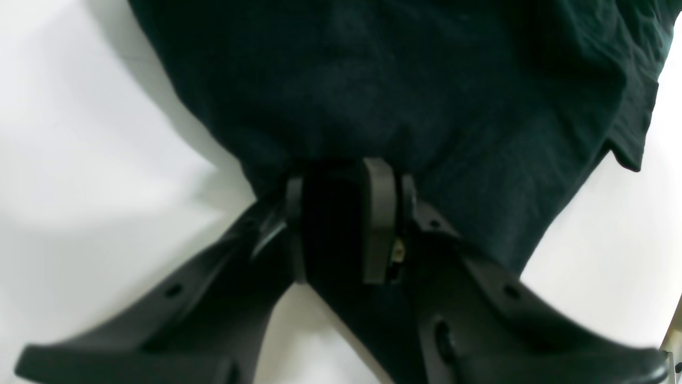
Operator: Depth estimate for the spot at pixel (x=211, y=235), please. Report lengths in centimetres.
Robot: Approximately 11.0 cm.
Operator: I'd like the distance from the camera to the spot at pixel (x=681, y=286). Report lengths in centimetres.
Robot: It's 21.2 cm away.
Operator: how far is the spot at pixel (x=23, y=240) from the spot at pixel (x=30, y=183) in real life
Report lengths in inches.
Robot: 0.8 in
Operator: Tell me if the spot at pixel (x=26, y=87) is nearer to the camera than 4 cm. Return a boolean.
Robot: False
